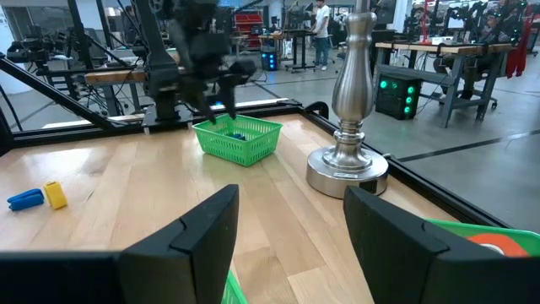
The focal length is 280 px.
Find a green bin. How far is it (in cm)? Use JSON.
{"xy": [245, 152], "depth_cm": 48.3}
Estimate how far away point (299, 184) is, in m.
0.44
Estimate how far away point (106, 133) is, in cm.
67.2
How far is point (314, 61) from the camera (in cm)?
492.6
